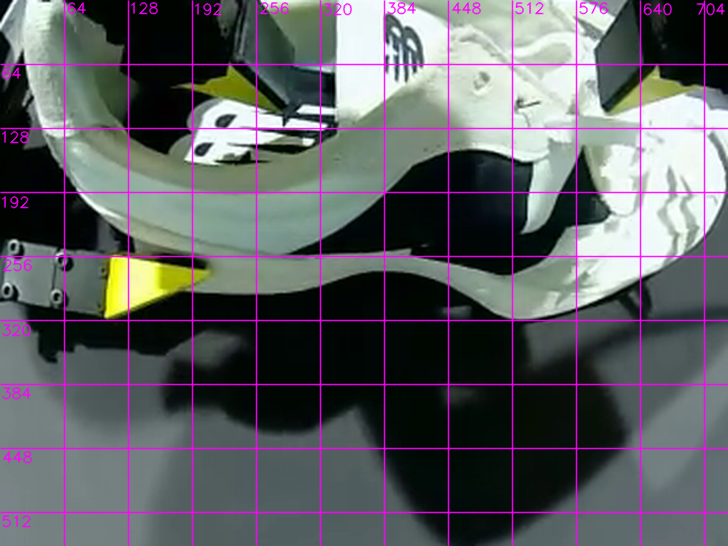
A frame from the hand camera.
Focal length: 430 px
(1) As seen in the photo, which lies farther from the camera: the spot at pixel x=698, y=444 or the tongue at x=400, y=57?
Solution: spot at pixel x=698, y=444
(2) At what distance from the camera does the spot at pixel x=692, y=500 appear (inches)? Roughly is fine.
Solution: 6
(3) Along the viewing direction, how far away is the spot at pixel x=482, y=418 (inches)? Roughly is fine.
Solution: 7
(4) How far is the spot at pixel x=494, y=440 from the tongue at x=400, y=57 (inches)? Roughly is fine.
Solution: 6
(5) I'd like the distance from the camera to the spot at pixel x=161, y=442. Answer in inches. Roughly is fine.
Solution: 6
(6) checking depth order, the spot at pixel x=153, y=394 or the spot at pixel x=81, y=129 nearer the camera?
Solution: spot at pixel x=81, y=129
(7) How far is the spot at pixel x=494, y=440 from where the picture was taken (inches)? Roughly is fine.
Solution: 7
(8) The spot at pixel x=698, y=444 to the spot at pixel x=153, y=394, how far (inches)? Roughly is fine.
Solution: 11
